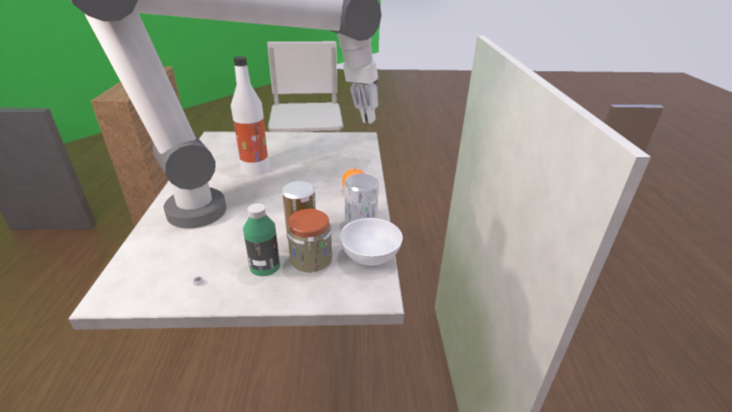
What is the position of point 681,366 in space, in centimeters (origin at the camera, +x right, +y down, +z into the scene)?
(125.1, 63.6, 164.1)

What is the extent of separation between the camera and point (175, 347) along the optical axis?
5.468 ft

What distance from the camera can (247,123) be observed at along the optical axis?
1.042 m

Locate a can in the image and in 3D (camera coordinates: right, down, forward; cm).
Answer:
(361, 197), at (-0.9, -1.8, 86.9)

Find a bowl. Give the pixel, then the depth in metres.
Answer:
(371, 240), 0.880 metres

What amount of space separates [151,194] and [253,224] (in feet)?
4.816

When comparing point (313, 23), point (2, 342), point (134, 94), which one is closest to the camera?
point (134, 94)

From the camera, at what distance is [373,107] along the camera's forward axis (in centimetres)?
109.2

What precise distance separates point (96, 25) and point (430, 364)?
148.9 centimetres

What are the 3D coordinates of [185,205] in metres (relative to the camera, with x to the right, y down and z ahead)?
(-0.399, -0.001, 0.913)

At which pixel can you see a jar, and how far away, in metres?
(310, 240), 0.758 metres

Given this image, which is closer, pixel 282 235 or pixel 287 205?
pixel 287 205

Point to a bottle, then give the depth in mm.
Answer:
[248, 123], 1043 mm

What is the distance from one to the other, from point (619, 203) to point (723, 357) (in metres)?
1.649

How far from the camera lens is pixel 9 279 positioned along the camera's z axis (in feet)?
6.457

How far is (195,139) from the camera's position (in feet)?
2.871

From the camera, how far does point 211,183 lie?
1084 mm

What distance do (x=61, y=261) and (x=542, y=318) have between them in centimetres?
226.2

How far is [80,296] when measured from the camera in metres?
1.890

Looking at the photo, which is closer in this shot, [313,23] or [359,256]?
[359,256]

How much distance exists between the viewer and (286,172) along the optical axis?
1.141 meters
